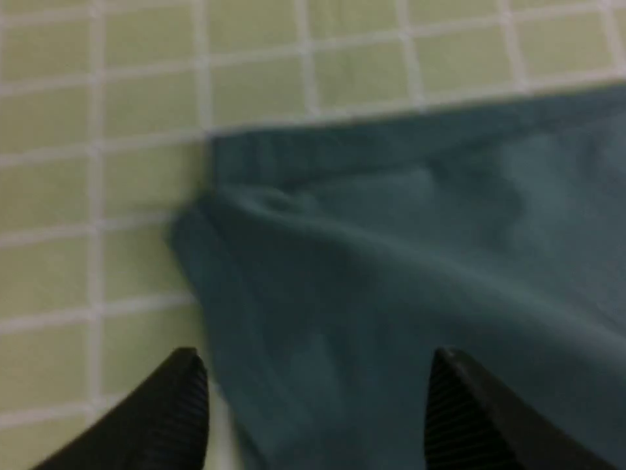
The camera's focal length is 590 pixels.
The surface at <497, 343> and the surface at <304, 101>: which is further from the camera? Answer: the surface at <304, 101>
What is the distance between the surface at <519, 76> and the surface at <602, 150>, measured point to point? Answer: about 2.1 inches
how far away is the surface at <516, 77> from the camera in this shot Answer: about 11.3 inches
What's the spatial distance between the surface at <411, 76> and the surface at <497, 343>? Answer: about 5.2 inches
From the camera, how far is the surface at <519, 76>? Answer: about 11.3 inches
Need depth of the surface at <411, 76> from the camera. Answer: about 11.3 inches
